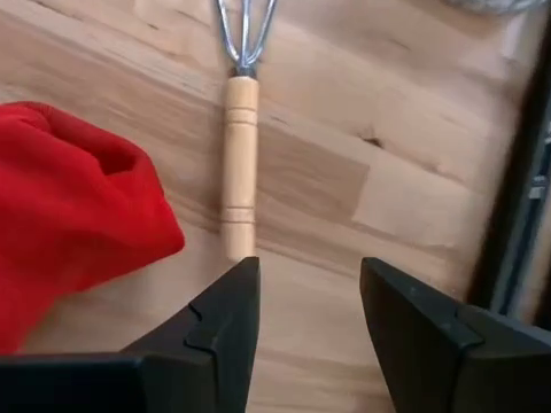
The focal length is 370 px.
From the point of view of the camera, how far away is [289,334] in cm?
20.8

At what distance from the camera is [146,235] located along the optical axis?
145 millimetres

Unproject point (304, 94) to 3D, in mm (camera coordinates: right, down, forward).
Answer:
(17, -63, 211)

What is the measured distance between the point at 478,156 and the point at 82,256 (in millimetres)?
229

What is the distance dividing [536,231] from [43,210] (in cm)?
26.1

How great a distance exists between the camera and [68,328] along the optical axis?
0.605 ft

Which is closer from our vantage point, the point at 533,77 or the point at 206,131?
the point at 206,131

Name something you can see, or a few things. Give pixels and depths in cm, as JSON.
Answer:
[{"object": "dark frame rail", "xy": [550, 172], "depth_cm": 22.8}, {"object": "small hand rake", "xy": [240, 137], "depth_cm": 19.0}]

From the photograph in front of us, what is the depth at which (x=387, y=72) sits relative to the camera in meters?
0.222

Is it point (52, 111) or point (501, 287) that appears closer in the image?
point (52, 111)

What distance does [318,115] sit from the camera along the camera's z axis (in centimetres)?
21.2

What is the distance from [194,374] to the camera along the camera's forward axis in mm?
48

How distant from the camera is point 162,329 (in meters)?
0.064

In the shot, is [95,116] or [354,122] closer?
[95,116]

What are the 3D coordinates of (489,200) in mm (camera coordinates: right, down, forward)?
(138, -4, 236)

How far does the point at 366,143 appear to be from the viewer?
21.9 cm

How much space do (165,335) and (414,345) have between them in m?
0.047

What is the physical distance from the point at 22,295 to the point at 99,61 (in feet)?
0.393
